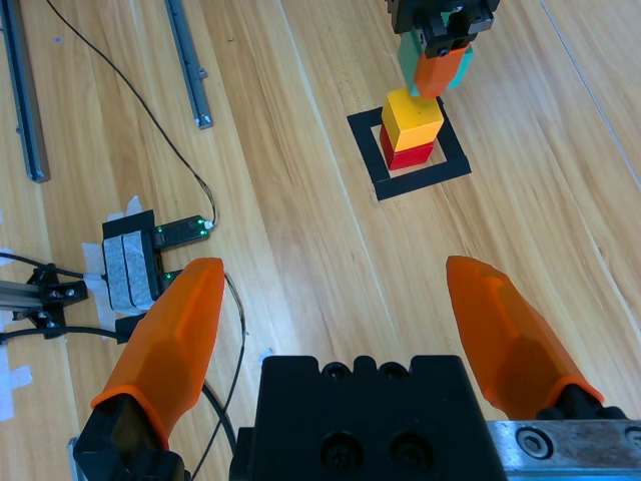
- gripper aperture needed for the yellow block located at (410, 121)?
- 4.9 cm.
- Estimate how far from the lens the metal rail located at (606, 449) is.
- 7.0 cm.
